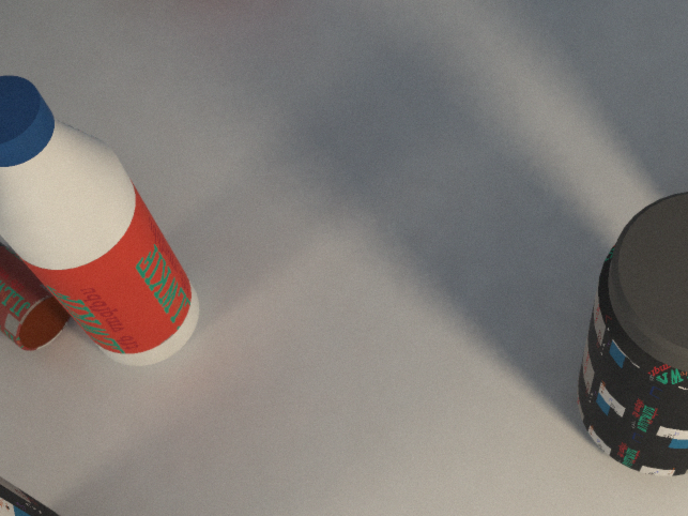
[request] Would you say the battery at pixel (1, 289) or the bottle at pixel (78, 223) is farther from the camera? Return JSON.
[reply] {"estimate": "battery"}
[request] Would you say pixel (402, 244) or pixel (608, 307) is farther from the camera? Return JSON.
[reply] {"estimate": "pixel (402, 244)"}
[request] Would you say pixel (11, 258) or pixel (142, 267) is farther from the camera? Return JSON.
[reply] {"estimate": "pixel (11, 258)"}
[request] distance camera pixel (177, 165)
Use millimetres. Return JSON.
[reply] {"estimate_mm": 536}
